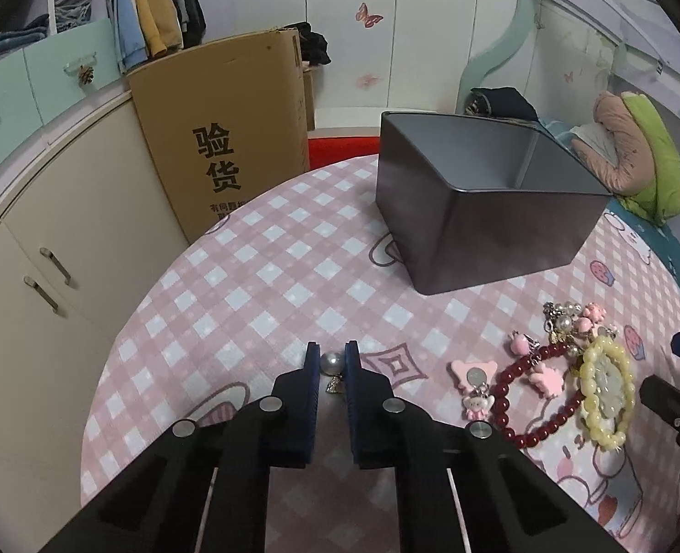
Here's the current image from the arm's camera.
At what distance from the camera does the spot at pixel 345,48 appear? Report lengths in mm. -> The spot at pixel 345,48 sits about 1015 mm away.
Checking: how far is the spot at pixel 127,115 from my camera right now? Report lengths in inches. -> Maybe 20 in.
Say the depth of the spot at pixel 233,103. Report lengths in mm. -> Somewhere near 579 mm.
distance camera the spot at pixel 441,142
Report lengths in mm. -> Looks like 178 mm.
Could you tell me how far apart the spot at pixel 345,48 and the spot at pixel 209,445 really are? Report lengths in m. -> About 1.47 m, straight-line.
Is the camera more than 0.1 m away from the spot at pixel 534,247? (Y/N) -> Y
